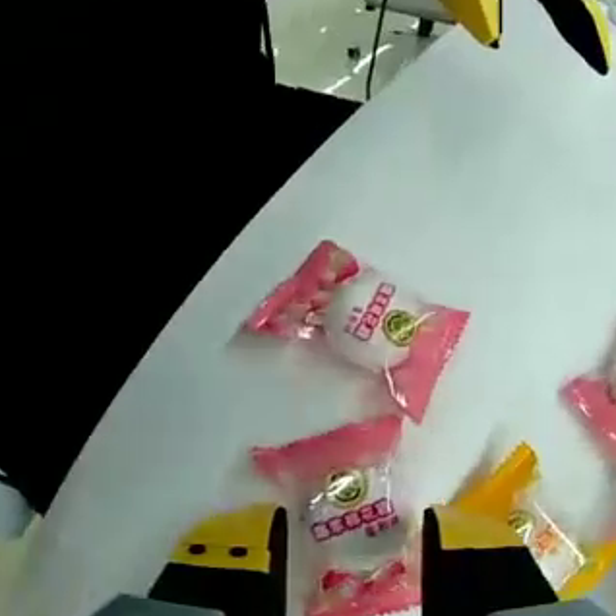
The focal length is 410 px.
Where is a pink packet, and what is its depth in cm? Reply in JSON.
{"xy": [378, 326], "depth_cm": 14.6}
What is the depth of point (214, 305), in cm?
16.7
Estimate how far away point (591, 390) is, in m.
0.156
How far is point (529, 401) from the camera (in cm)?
16.0
